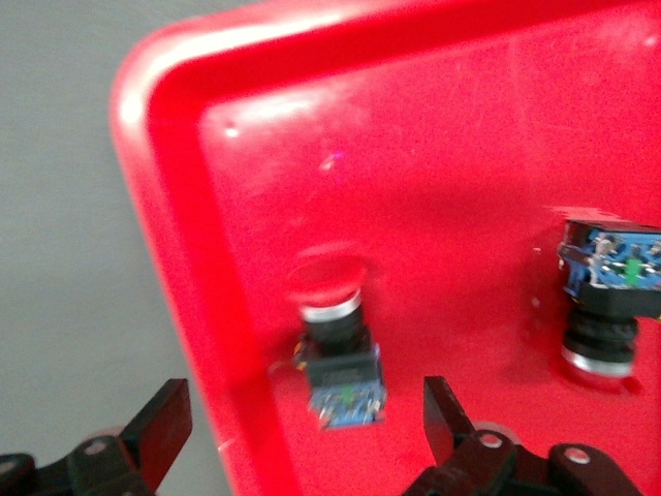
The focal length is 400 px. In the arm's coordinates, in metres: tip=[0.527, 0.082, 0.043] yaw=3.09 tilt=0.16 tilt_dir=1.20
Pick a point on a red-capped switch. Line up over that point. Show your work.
Red-capped switch: at (336, 357)
Going straight down, the gripper lands at: (313, 377)
Gap right in the picture ≈ 0.010 m
Gap up in the picture ≈ 0.011 m
Picture right, in the arm's axes = (cos(yaw), sin(yaw)) = (cos(3.09), sin(3.09)) = (-0.999, 0.052)
Picture up, in the arm's axes = (-sin(yaw), cos(yaw)) = (-0.052, -0.999)
Move = gap right · picture right + gap up · picture up = 0.010 · (-0.999, 0.052) + 0.011 · (-0.052, -0.999) = (-0.011, -0.010) m
Goal = tip + move = (0.527, 0.082) + (-0.011, -0.010) = (0.516, 0.072) m
Distance to move = √((-0.011)² + (-0.010)²) = 0.015 m
Lined up already (within 0.02 m)? 0.015 < 0.02, so yes
